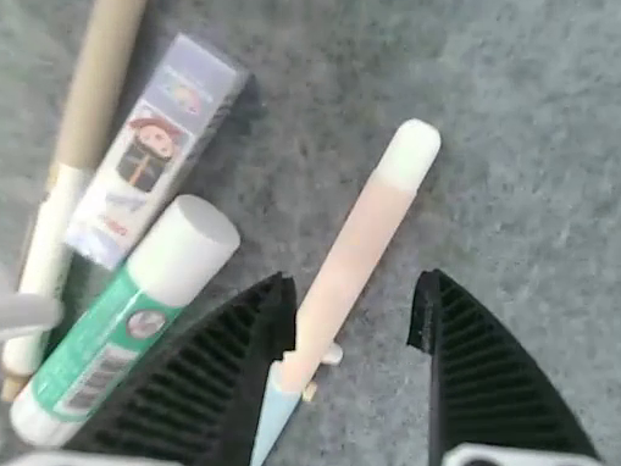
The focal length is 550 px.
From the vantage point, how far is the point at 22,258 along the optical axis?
6.23 inches

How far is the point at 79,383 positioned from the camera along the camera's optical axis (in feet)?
0.484

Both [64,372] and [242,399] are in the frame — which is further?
[64,372]

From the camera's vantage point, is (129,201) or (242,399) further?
(129,201)

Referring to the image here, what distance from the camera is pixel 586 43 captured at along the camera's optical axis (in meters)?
0.123

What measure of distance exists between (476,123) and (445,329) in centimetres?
5.2

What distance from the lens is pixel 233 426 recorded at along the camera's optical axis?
0.095 metres

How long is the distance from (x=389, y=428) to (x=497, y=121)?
9.1 cm

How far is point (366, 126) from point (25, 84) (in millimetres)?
87

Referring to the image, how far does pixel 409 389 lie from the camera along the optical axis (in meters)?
0.156

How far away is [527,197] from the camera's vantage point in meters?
0.135

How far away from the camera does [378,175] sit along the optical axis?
0.133 metres

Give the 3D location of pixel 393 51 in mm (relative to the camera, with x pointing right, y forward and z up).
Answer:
(20, 130, 43)

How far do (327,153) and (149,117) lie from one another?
0.141 feet

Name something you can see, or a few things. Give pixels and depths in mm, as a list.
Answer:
- small printed packet (156, 165): 132 mm
- wooden pencil (101, 56): 133 mm
- green glue stick (120, 334): 143 mm

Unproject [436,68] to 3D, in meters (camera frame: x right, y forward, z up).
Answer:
(0.030, 0.129, 0.039)

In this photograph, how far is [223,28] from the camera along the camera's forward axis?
13.3cm
